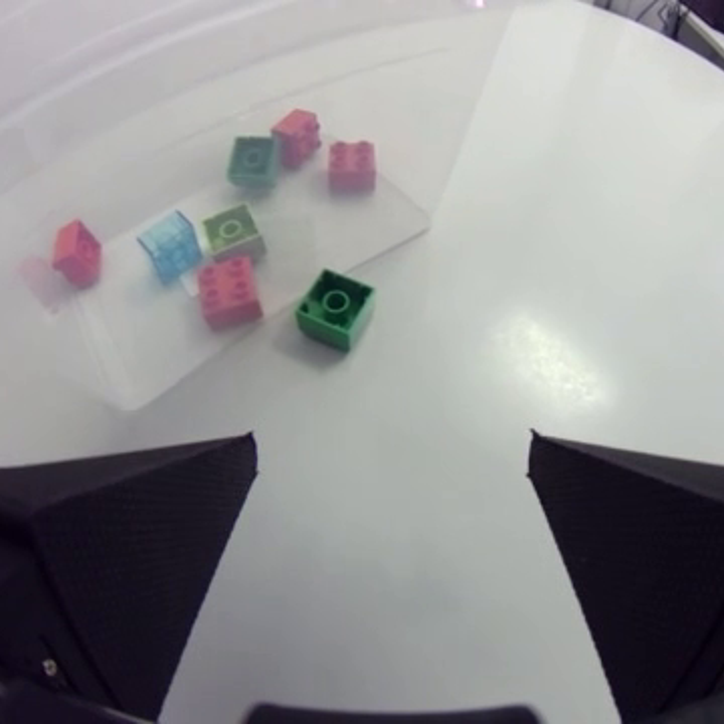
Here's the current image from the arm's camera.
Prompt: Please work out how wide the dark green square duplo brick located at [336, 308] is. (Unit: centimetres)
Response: roughly 3.7 cm

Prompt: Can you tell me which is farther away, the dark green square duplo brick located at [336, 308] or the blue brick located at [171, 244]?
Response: the dark green square duplo brick

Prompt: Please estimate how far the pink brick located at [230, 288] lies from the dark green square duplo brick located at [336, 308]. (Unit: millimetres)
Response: roughly 63 mm

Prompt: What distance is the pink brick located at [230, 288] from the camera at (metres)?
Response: roughly 0.201 m

